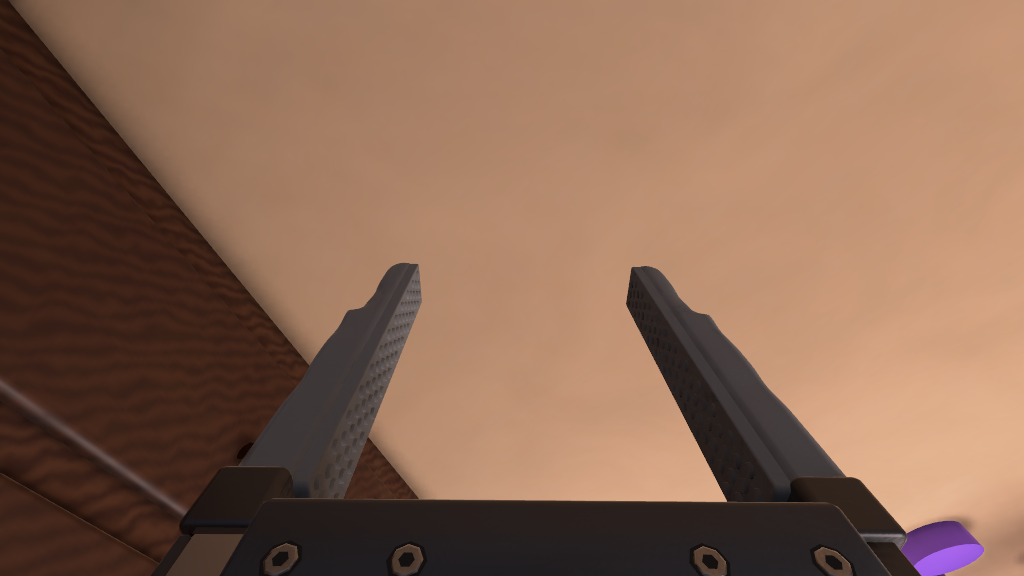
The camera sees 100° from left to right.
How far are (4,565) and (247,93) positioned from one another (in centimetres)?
43.6

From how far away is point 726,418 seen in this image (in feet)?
0.302

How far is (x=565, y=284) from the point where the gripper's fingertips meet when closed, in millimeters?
473

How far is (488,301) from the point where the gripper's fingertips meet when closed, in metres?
0.475

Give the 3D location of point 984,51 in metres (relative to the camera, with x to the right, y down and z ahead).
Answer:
(0.549, -0.275, 0.499)

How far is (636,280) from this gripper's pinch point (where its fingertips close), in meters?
0.042

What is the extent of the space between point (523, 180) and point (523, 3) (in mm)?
186

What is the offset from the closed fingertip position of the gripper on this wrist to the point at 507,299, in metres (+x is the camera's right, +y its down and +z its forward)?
(-0.012, 0.019, 0.474)

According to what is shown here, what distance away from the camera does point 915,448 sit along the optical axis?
37.31 inches

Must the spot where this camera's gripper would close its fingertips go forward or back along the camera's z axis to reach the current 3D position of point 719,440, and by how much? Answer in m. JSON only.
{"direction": "back", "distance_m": 0.073}

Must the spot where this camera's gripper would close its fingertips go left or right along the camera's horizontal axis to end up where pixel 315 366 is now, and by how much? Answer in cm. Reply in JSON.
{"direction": "left", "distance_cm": 5.2}

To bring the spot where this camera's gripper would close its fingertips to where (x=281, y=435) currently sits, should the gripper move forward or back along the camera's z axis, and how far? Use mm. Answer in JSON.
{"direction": "back", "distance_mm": 85}

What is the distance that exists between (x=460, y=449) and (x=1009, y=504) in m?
1.462

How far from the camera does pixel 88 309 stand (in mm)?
379

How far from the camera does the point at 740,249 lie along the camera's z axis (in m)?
0.624

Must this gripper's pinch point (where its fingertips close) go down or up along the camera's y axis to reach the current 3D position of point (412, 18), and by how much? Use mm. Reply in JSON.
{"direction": "up", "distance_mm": 274}

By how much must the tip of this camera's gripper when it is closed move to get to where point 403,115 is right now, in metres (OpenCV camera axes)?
(-0.129, -0.195, 0.321)

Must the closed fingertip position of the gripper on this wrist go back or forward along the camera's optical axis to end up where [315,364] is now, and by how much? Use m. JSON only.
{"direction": "back", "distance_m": 0.064}

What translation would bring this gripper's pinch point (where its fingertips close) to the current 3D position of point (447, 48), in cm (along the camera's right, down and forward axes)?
(-7.3, -25.3, 28.8)

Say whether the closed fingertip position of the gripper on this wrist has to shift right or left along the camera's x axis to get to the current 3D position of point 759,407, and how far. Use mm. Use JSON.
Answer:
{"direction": "right", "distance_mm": 48}
